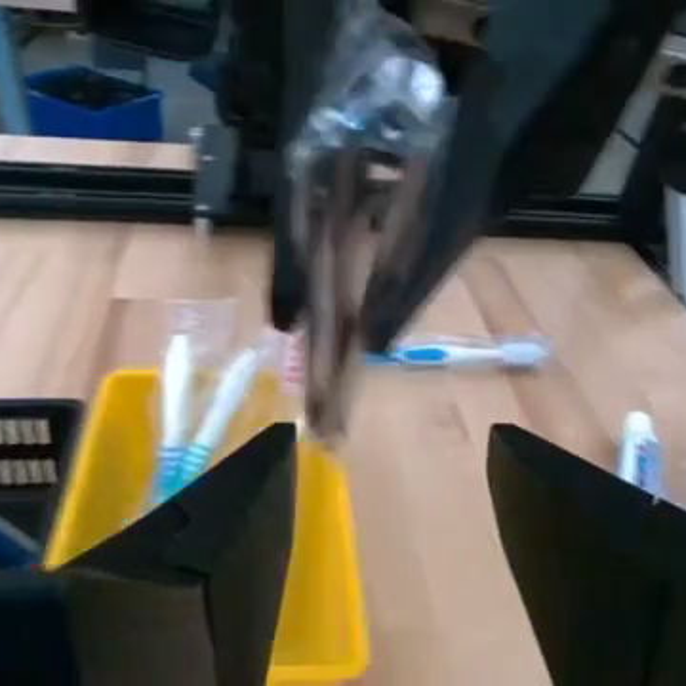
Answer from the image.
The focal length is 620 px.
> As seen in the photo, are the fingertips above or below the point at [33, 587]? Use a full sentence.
The fingertips appear above the point at [33, 587] in the photo.
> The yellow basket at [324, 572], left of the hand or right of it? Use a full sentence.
The yellow basket at [324, 572] is positioned to the gripper's left.
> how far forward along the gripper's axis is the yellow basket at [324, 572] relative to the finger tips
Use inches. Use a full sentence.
To be level with the yellow basket at [324, 572], the gripper must still advance 4.9 inches.
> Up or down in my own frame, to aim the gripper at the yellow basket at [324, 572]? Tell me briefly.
You'd move down.
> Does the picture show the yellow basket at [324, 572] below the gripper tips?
Yes.
